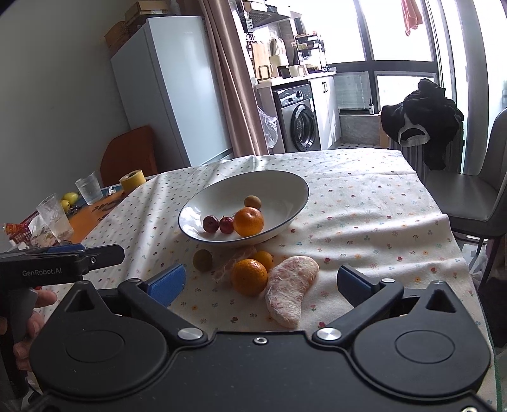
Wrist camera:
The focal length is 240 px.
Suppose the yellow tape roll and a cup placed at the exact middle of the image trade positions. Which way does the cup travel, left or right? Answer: left
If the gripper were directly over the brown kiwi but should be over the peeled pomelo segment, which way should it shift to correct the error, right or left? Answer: right
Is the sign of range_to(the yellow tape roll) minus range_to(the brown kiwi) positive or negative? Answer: positive
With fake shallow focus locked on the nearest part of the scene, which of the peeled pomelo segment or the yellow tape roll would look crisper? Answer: the peeled pomelo segment
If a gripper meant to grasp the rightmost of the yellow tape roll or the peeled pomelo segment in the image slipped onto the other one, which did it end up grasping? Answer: the yellow tape roll
